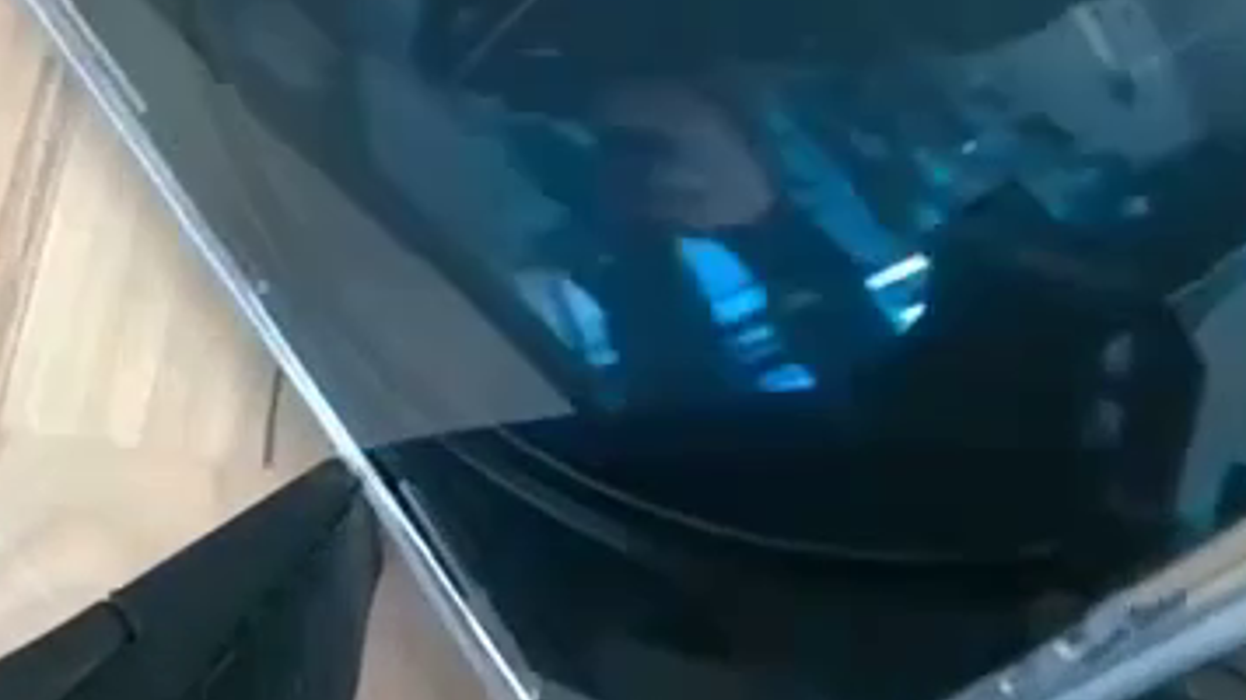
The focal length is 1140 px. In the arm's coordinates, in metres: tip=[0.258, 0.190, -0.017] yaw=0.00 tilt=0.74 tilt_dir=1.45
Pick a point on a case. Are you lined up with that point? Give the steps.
Case: at (799, 246)
Going straight down, the gripper lands at: (620, 545)
Error right in the image ~ 0.007 m
Error up in the image ~ 0.015 m
Image right, in the arm's axes = (cos(yaw), sin(yaw)) = (cos(0.00), sin(0.00)) = (1.000, 0.000)
Image up, in the arm's axes = (-sin(yaw), cos(yaw)) = (0.000, 1.000)
Move = error right * image right + error up * image up = 0.007 * (1.000, 0.000) + 0.015 * (0.000, 1.000) = (0.007, 0.015) m
Goal = tip + move = (0.258, 0.190) + (0.007, 0.015) = (0.265, 0.205) m
Distance to move = sqrt(0.007**2 + 0.015**2) = 0.017 m
Lined up (within 0.02 m)? 0.017 < 0.02, so yes
